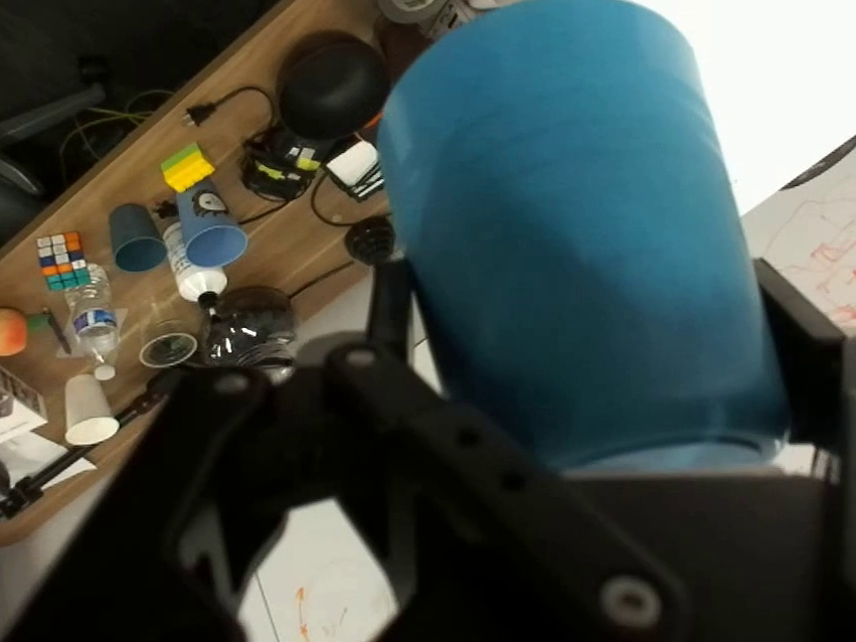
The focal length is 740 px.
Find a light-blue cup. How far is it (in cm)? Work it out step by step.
Pixel: (558, 187)
Endpoints: (419, 293), (735, 206)
Size in the image = sqrt((735 - 419)^2 + (293 - 206)^2) = 328 px
True size: about 6.4 cm
Depth = focal length * true size / size in the image = 740 * 6.4 / 328 = 14.4 cm
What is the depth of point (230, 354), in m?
1.18
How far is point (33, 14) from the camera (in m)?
1.21
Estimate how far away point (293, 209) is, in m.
1.11
